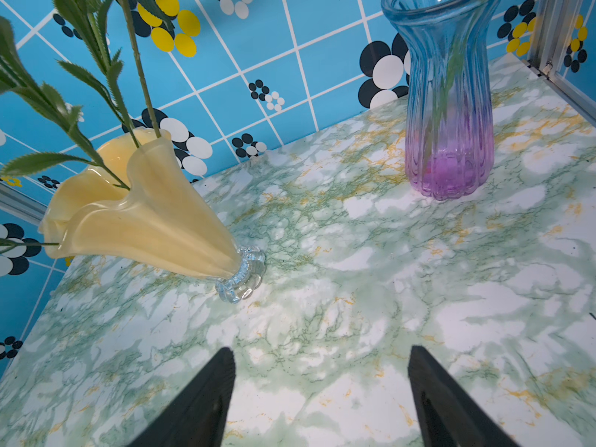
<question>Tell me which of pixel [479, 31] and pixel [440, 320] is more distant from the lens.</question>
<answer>Pixel [440, 320]</answer>
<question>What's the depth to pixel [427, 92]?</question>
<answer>Approximately 25.3 cm</answer>
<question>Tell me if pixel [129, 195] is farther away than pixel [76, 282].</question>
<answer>No</answer>
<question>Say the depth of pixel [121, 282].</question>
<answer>Approximately 53.8 cm</answer>
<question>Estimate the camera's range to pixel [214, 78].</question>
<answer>Approximately 47.2 cm</answer>
